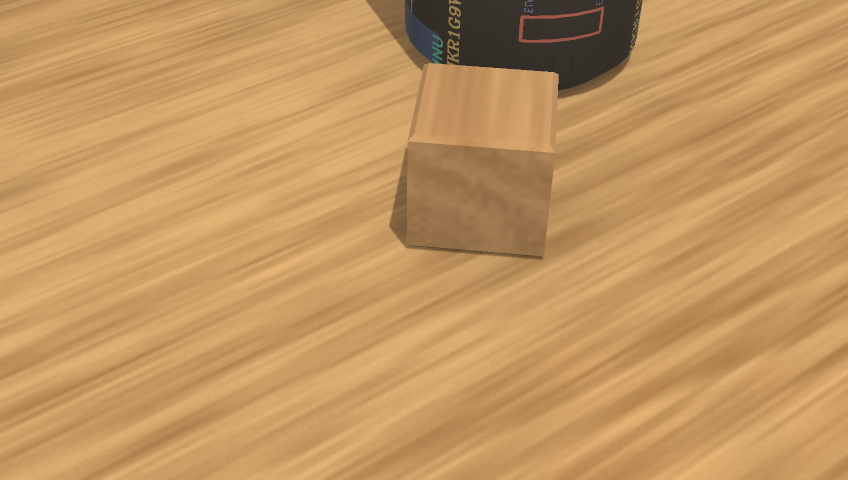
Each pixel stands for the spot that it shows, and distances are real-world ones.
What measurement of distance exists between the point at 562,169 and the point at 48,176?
13.6 cm

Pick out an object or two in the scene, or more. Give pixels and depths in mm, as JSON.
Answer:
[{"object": "block", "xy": [481, 159], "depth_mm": 261}]

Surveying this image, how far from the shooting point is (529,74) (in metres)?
0.280

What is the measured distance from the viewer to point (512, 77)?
0.279 meters

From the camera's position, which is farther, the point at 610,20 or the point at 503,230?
the point at 610,20

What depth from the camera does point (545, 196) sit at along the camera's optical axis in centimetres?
26.5

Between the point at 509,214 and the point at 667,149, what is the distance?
0.067 meters

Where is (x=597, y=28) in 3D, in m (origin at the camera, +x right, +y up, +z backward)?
(0.048, 0.059, -0.320)

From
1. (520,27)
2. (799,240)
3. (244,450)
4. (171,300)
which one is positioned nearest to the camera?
(244,450)

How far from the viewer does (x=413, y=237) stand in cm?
27.8

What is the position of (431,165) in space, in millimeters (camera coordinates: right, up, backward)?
(2, 17, -263)

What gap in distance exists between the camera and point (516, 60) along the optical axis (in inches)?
12.64

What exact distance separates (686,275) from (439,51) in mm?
103

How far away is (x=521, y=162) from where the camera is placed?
0.853 ft

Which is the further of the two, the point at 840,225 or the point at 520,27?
the point at 520,27

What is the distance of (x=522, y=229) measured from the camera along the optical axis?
0.893 ft

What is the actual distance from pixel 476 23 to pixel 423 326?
99 millimetres

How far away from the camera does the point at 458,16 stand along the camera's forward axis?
0.319 meters
